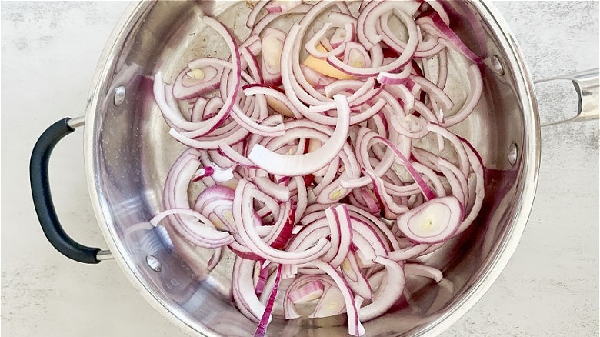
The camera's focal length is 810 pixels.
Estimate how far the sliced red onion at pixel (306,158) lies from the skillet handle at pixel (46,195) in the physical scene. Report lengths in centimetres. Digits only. 17.6
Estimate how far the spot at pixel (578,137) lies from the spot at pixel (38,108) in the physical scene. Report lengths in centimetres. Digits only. 39.5
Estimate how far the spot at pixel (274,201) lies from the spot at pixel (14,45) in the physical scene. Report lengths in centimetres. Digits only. 22.6
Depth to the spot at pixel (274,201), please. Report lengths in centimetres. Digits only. 58.0
